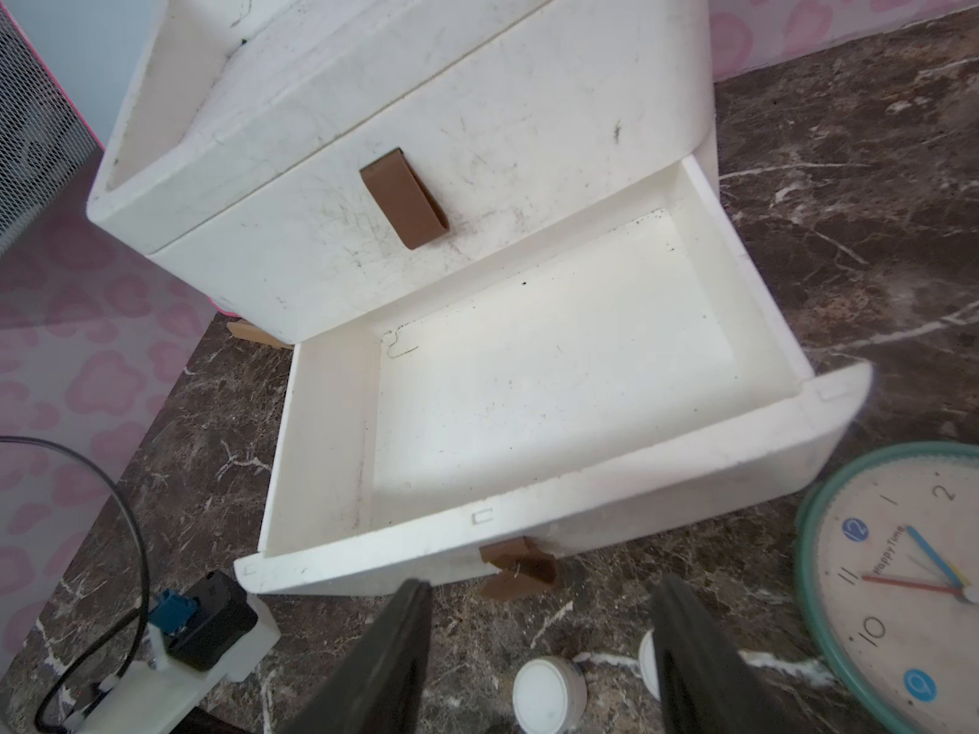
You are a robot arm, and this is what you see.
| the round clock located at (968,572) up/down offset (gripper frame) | 0.066 m down |
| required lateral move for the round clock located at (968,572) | Right |
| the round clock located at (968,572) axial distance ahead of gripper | 0.061 m |
